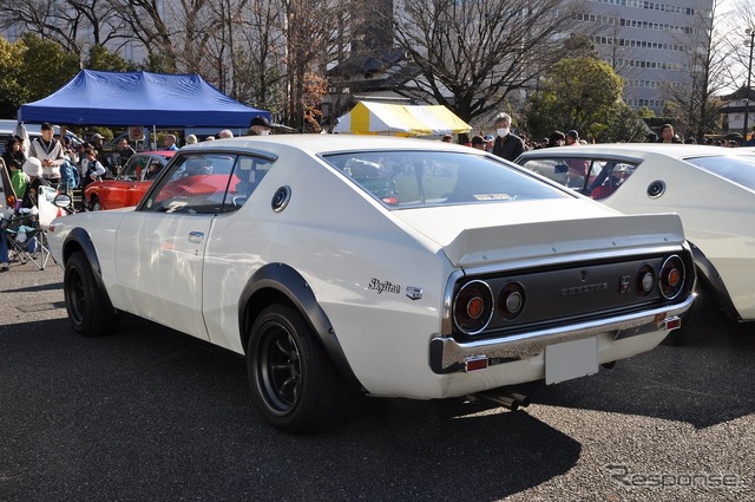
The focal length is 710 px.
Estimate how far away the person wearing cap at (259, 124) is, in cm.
976.6
